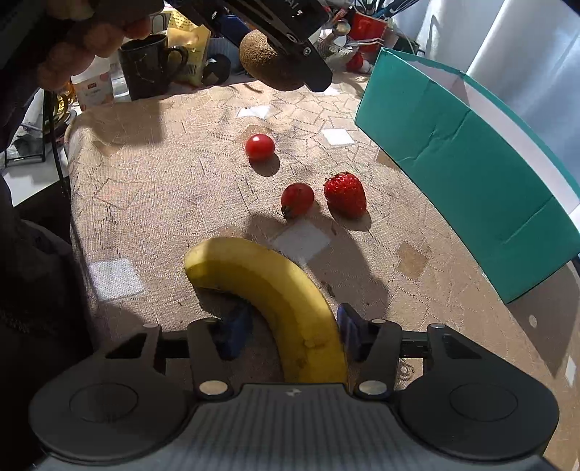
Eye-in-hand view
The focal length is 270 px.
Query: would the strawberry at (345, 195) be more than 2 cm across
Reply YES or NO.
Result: YES.
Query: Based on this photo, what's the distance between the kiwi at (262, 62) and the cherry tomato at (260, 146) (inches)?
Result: Roughly 4.0 in.
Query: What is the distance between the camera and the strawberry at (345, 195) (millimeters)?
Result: It's about 213 mm away.
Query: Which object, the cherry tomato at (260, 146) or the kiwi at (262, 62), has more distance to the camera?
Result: That's the cherry tomato.
